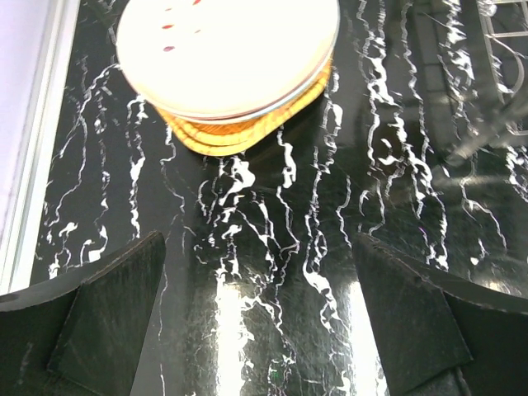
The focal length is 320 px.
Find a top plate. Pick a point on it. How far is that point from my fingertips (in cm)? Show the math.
Where the fingertips would meet: at (261, 242), depth ≈ 14.9 cm
Top plate: at (200, 58), depth ≈ 30.0 cm
Forward = object depth - fingertip depth = 30.0 - 14.9 = 15.1 cm
Right of the fingertips ≈ -5.8 cm
Down from the fingertips ≈ -15.3 cm
Distance = √(forward² + right² + down²) = √(15.1² + (-5.8)² + (-15.3)²) = 22.3 cm
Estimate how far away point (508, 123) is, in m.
0.254
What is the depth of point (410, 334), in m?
0.095
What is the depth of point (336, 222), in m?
0.340
